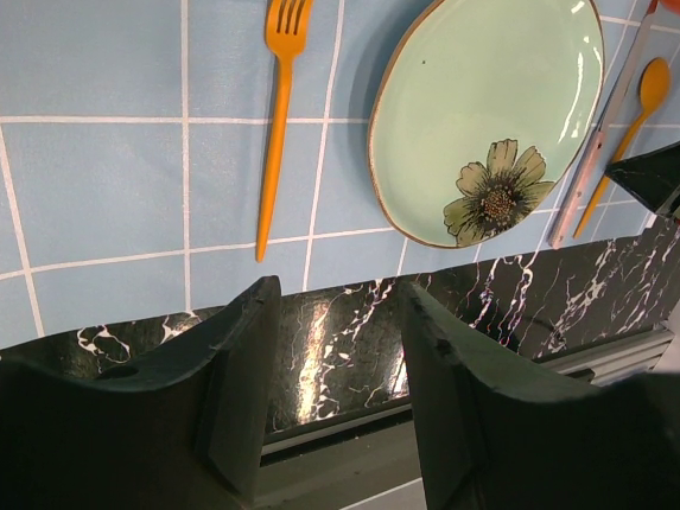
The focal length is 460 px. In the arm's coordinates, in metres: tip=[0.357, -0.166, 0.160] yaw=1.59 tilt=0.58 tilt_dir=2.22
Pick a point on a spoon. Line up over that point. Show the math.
Spoon: at (656, 77)
Where the gripper would land: (221, 146)
Offset right in the image ~ 0.378 m
Offset up in the image ~ 0.007 m
Image right, in the arm's axes = (cos(yaw), sin(yaw)) = (cos(1.59), sin(1.59)) = (-0.019, 1.000)
Image up, in the arm's axes = (-sin(yaw), cos(yaw)) = (-1.000, -0.019)
Move = offset right * image right + offset up * image up = 0.378 * (-0.019, 1.000) + 0.007 * (-1.000, -0.019) = (-0.014, 0.378) m
Target = tip + move = (0.357, -0.166) + (-0.014, 0.378) = (0.343, 0.212) m
Length of the move = sqrt((-0.014)**2 + 0.378**2) = 0.378 m
Lined up before moving (within 0.02 m)? 0.378 >= 0.02, so no
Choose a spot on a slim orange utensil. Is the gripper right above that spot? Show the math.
Slim orange utensil: at (290, 11)
Where the gripper would land: (221, 146)
Offset right in the image ~ 0.043 m
Offset up in the image ~ 0.068 m
Image right, in the arm's axes = (cos(yaw), sin(yaw)) = (cos(1.59), sin(1.59)) = (-0.019, 1.000)
Image up, in the arm's axes = (-sin(yaw), cos(yaw)) = (-1.000, -0.019)
Move = offset right * image right + offset up * image up = 0.043 * (-0.019, 1.000) + 0.068 * (-1.000, -0.019) = (-0.069, 0.042) m
Target = tip + move = (0.357, -0.166) + (-0.069, 0.042) = (0.288, -0.124) m
Length of the move = sqrt((-0.069)**2 + 0.042**2) = 0.081 m
Lined up (within 0.02 m)? 0.081 >= 0.02, so no
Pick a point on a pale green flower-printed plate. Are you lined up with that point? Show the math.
Pale green flower-printed plate: at (490, 89)
Where the gripper would land: (221, 146)
Offset right in the image ~ 0.185 m
Offset up in the image ~ 0.015 m
Image right, in the arm's axes = (cos(yaw), sin(yaw)) = (cos(1.59), sin(1.59)) = (-0.019, 1.000)
Image up, in the arm's axes = (-sin(yaw), cos(yaw)) = (-1.000, -0.019)
Move = offset right * image right + offset up * image up = 0.185 * (-0.019, 1.000) + 0.015 * (-1.000, -0.019) = (-0.019, 0.185) m
Target = tip + move = (0.357, -0.166) + (-0.019, 0.185) = (0.338, 0.019) m
Length of the move = sqrt((-0.019)**2 + 0.185**2) = 0.186 m
Lined up (within 0.02 m)? 0.186 >= 0.02, so no
